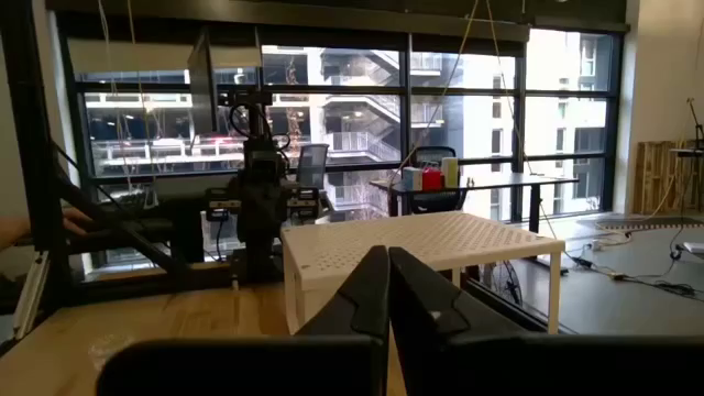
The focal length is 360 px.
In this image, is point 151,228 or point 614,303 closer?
point 151,228

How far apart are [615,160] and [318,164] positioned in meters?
4.164

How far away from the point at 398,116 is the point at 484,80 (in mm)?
1152

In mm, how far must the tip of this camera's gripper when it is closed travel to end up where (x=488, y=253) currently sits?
325

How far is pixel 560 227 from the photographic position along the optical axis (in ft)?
14.404

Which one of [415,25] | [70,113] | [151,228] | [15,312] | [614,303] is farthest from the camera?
[415,25]

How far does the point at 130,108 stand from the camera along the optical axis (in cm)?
307.9

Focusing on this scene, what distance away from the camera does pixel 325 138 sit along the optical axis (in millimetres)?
3693

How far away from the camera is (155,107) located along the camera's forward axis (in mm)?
3137

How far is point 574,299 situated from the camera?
2.543 meters

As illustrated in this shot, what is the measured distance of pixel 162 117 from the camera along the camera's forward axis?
3162 mm

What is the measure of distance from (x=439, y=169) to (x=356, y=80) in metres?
1.645

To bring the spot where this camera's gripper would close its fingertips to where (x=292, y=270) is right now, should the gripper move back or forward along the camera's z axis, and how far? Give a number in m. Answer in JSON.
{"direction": "forward", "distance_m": 0.332}

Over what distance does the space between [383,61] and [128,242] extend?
3475 millimetres

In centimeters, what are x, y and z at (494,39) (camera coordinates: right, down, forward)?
(152.2, -179.9, 400.1)

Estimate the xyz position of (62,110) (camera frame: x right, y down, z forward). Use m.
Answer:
(-2.384, -0.705, 2.829)

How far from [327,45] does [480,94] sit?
1.845 meters

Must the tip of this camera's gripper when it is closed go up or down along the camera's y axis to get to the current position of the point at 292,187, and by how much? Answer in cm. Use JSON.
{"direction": "up", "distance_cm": 3.8}

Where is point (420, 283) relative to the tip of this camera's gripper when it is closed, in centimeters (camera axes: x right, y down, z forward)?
(0.3, 0.0, -3.0)

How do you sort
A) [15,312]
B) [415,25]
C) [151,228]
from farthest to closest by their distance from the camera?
[415,25]
[151,228]
[15,312]

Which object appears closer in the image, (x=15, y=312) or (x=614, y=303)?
(x=15, y=312)

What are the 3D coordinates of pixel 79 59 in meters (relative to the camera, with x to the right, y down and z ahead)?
(-2.284, -1.131, 2.881)

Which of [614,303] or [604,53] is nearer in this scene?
[614,303]

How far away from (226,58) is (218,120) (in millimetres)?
2485

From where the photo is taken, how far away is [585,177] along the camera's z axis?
473.9 cm

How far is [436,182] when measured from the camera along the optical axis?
8.224 ft

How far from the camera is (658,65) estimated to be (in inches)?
173.92
